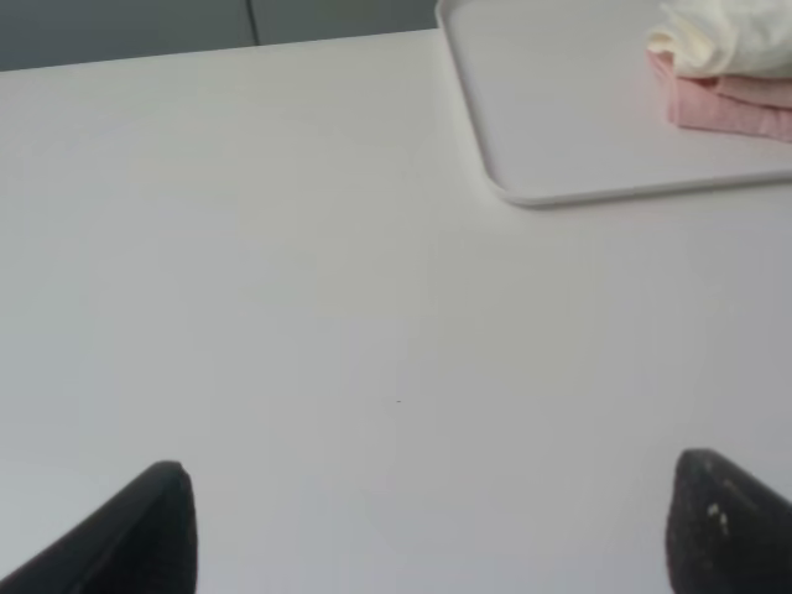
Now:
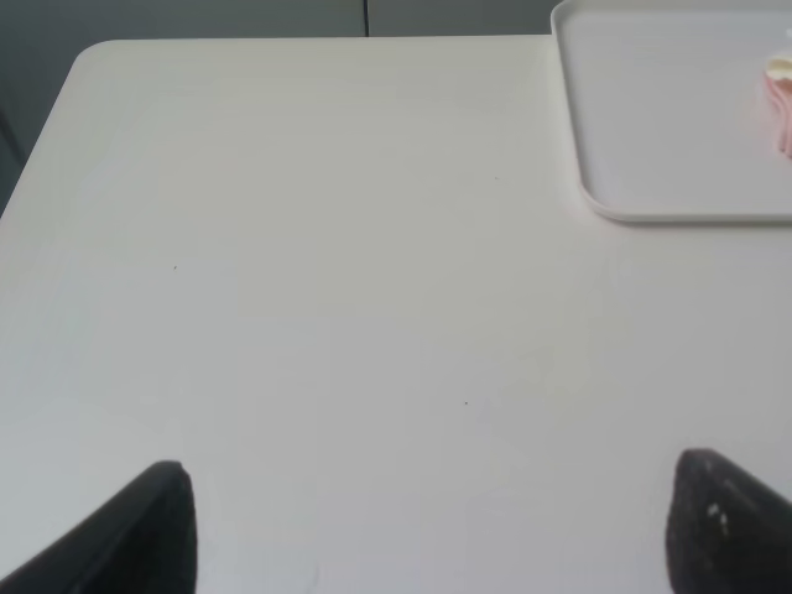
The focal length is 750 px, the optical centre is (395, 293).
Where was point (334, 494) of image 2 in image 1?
[276, 514]
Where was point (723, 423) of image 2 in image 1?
[645, 389]
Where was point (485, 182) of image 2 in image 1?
[392, 181]
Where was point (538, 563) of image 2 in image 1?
[486, 552]
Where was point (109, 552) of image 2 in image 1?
on the gripper
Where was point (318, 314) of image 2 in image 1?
[239, 334]
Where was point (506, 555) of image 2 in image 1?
[454, 548]
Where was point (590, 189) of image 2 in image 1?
[495, 178]
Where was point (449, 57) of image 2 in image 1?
[342, 60]
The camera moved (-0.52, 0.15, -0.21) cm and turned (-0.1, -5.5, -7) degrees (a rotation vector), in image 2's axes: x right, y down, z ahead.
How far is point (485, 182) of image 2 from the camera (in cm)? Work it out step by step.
Match in image 1: (392, 181)
Lens distortion: small
Corrected for the turn = (392, 181) rotated by (0.1, 5.5, 7) degrees = (478, 184)
Parallax in x = 478 − 485 = -7 px, too small to triangulate
Estimated depth ≈ 53.7 cm
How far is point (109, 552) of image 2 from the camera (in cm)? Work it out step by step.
Match in image 1: it moves with the camera, so can't triangulate
Estimated depth ≈ 8.4 cm
